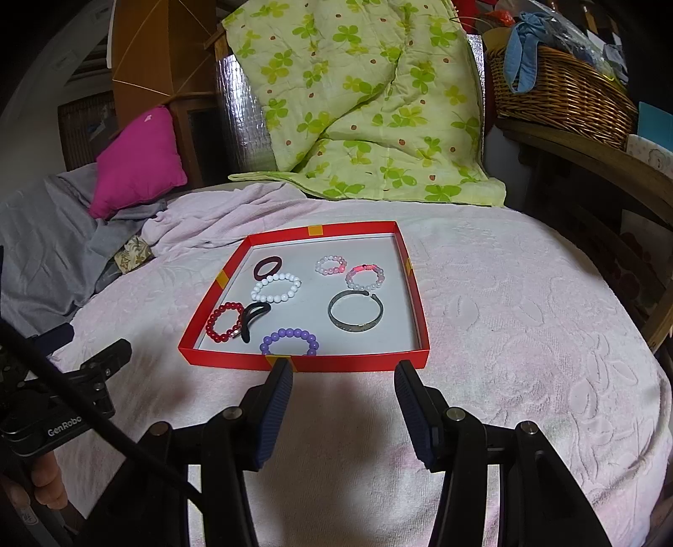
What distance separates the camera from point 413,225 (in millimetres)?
474

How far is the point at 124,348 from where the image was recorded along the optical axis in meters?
0.141

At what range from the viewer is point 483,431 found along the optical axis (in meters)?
0.062

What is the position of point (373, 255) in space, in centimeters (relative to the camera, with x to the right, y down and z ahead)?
(4.9, -6.3, 38.7)

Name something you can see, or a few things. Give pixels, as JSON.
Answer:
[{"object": "white bead bracelet", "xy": [276, 288]}, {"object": "red bead bracelet", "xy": [223, 322]}, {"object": "purple bead bracelet", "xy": [289, 341]}, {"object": "dark ring", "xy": [268, 267]}, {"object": "silver bangle", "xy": [356, 316]}, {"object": "wicker basket", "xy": [560, 84]}]

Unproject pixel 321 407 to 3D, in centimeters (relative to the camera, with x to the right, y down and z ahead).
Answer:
(-1.7, 9.9, 21.7)

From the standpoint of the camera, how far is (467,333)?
0.264m

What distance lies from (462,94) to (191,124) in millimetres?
972

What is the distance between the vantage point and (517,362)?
225 mm

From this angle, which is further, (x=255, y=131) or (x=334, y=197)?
(x=255, y=131)

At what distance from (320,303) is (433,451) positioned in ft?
0.857

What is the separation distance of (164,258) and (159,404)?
43.6cm

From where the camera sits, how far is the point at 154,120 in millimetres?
543

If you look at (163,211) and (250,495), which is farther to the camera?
(163,211)

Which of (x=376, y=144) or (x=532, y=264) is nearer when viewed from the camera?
(x=532, y=264)

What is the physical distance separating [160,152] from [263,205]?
476mm

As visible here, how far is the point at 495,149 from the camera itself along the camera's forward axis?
2.402ft

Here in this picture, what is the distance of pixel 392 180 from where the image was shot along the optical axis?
667mm
